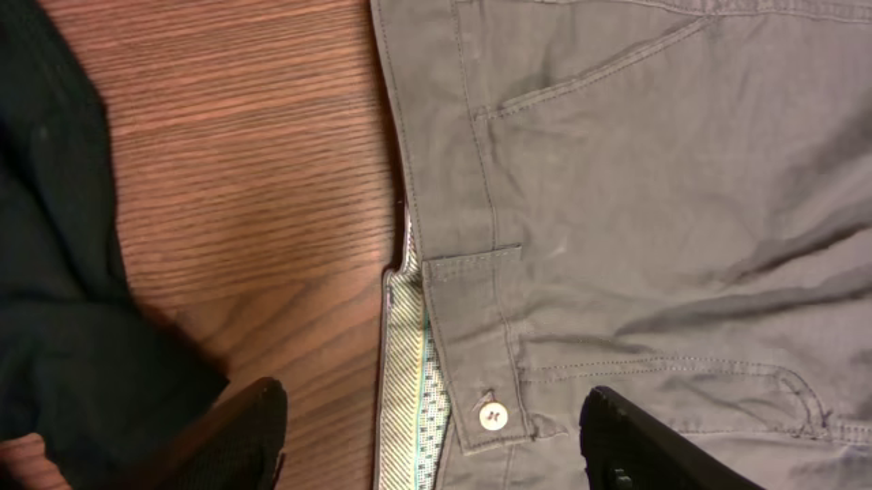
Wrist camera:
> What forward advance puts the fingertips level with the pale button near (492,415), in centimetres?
10.7
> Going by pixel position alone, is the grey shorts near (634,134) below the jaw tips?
no
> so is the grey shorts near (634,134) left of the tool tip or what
no
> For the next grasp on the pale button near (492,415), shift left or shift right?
right
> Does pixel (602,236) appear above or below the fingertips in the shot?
above
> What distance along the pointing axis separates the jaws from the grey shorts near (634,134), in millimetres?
184
